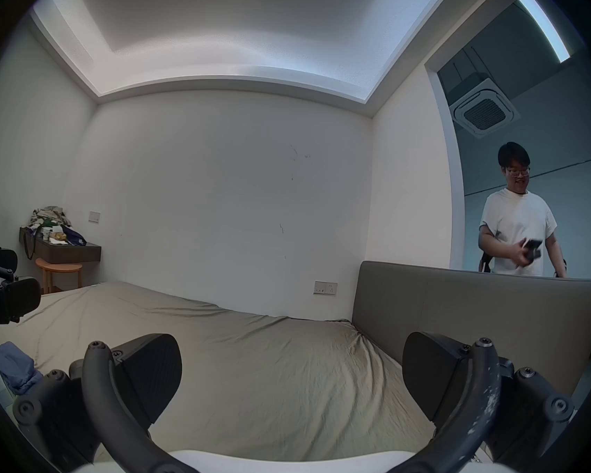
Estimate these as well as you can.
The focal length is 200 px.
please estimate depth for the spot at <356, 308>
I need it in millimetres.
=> 1360 mm.
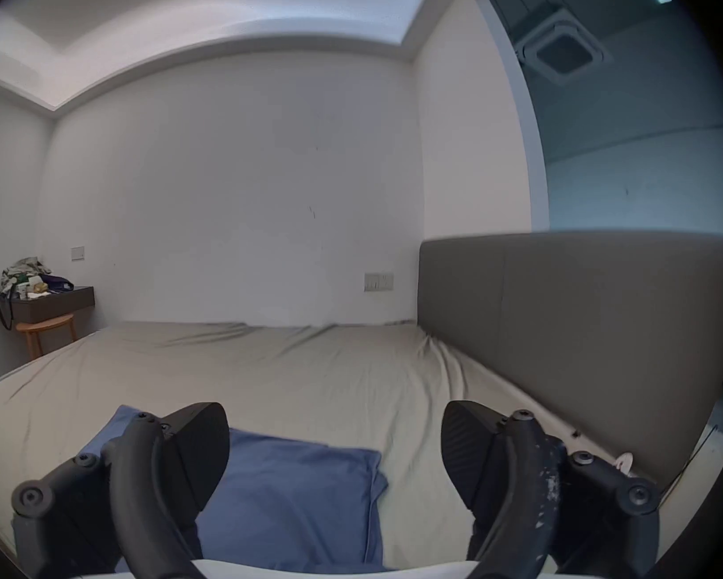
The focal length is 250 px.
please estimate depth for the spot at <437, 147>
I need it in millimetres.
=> 1263 mm.
